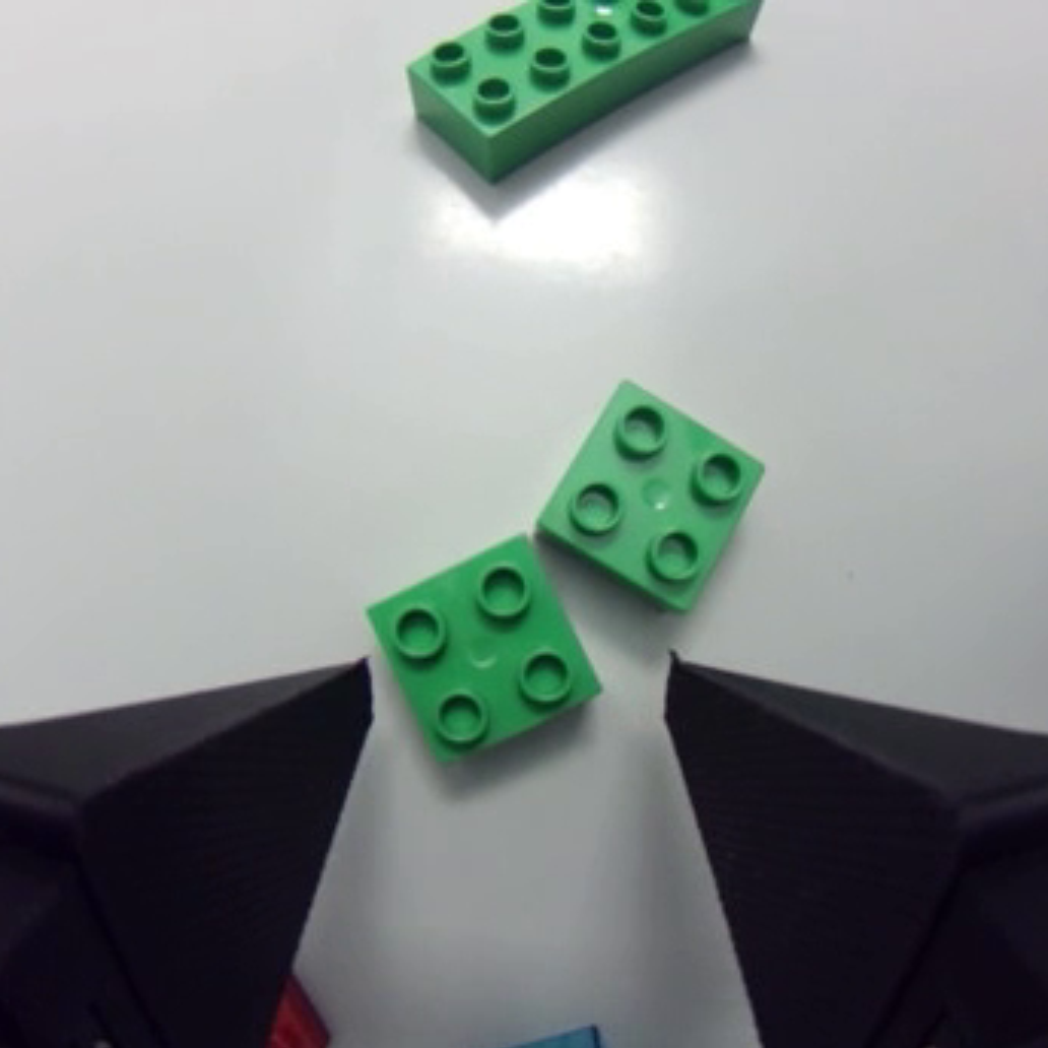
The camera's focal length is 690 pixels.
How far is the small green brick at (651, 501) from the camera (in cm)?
12.5
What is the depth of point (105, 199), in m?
0.152
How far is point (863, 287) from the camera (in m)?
0.147
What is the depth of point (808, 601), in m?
0.136
